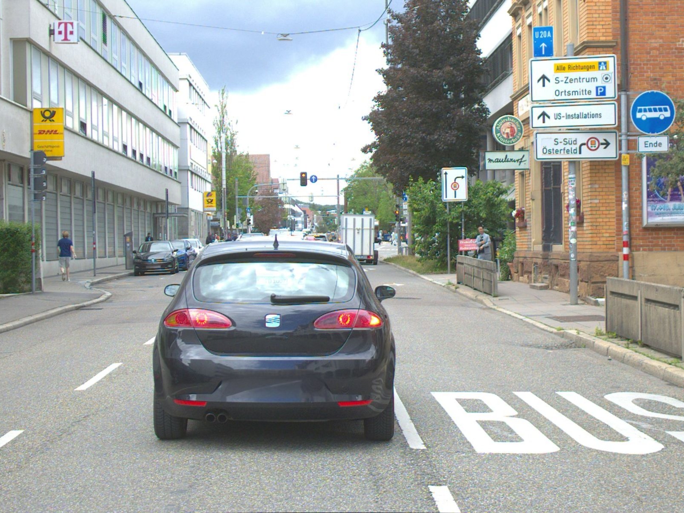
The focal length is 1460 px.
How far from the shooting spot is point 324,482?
29.5 ft

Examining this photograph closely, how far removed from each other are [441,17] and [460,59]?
245 centimetres

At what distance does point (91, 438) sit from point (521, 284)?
28.4 m

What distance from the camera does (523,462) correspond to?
10147mm

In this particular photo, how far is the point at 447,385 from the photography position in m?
15.1

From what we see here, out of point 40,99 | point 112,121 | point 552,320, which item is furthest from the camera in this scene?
point 112,121

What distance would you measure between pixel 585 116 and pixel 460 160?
95.0 feet

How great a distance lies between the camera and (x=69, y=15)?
5347 centimetres

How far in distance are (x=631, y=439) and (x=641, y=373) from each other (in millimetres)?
5403

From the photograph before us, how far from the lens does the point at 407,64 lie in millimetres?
69063

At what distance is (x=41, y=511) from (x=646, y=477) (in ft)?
12.7

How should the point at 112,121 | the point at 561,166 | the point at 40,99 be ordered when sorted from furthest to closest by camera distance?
the point at 112,121 > the point at 40,99 > the point at 561,166

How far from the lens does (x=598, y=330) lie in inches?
912

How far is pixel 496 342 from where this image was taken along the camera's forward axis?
20.9 m

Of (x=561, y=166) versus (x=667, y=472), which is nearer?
(x=667, y=472)

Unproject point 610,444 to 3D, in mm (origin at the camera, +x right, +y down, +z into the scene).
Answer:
(2016, 1402, 11023)

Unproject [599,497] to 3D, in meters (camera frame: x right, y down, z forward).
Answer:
(1.56, 1.45, 8.86)

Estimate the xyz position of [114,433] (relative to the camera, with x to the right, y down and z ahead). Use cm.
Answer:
(-179, 138, 1150)

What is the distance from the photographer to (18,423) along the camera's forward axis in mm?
12438

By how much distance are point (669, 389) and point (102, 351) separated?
8455 mm

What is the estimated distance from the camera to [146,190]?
78.4 meters

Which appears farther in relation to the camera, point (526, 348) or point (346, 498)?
point (526, 348)

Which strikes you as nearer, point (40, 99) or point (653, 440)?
point (653, 440)
